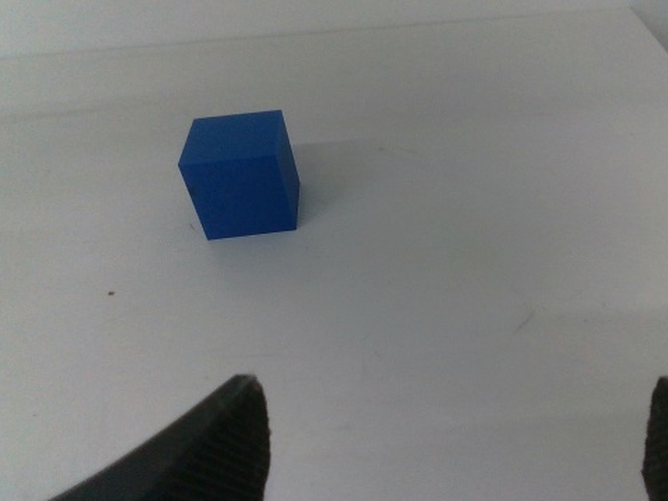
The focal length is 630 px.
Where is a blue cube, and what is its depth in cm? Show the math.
Position in the image: (235, 164)
Edge pixels: (232, 116), (246, 235)
Size in the image = √((246 − 232)² + (235 − 116)²) = 120 px
Physical size ≈ 7.0 cm
Distance from the camera = focal length × physical size ÷ size in the image = 630 × 7.0 ÷ 120 = 36.8 cm
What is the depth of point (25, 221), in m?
0.392
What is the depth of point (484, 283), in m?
0.327
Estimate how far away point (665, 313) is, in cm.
30.4
